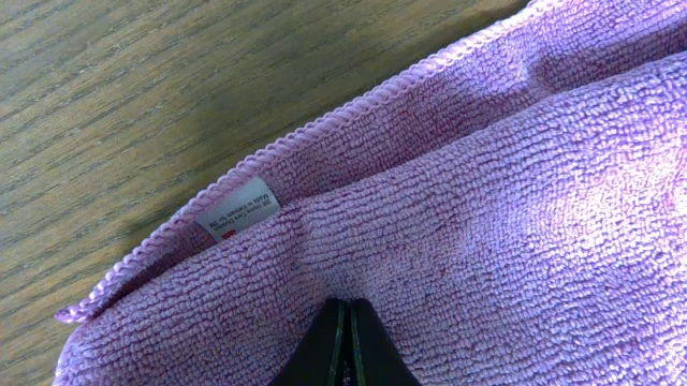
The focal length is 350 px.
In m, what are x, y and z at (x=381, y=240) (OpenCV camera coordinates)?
(0.008, 0.011, 0.084)

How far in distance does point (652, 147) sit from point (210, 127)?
0.11 m

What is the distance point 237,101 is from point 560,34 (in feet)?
0.29

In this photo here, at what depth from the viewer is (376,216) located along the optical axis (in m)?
0.08

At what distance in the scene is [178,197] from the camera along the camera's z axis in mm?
98

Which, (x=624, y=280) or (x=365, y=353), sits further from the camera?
(x=624, y=280)

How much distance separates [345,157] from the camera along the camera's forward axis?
91 mm

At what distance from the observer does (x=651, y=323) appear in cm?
8.4

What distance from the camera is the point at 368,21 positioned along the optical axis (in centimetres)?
9.6

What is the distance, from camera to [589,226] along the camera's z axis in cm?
8.5

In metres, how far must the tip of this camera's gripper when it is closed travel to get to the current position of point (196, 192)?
0.05

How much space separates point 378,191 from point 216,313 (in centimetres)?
4.9

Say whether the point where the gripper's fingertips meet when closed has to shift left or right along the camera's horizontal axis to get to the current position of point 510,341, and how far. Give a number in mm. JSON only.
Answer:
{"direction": "right", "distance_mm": 41}

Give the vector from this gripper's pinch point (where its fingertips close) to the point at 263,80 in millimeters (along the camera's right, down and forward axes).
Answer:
(-22, -65, 2)

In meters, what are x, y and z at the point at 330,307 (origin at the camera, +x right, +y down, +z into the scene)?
(-0.004, 0.028, 0.086)

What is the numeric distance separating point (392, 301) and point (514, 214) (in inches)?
1.44

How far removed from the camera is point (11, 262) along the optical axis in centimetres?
9.9

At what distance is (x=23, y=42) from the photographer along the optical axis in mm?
97

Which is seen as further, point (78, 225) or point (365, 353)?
point (78, 225)

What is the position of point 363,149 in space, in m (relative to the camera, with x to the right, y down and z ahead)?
(0.004, -0.012, 0.091)

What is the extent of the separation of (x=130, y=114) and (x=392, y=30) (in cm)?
7.7

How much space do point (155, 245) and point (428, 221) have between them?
0.221ft

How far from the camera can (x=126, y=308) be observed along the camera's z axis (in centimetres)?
8.3

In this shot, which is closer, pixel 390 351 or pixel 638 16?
pixel 390 351
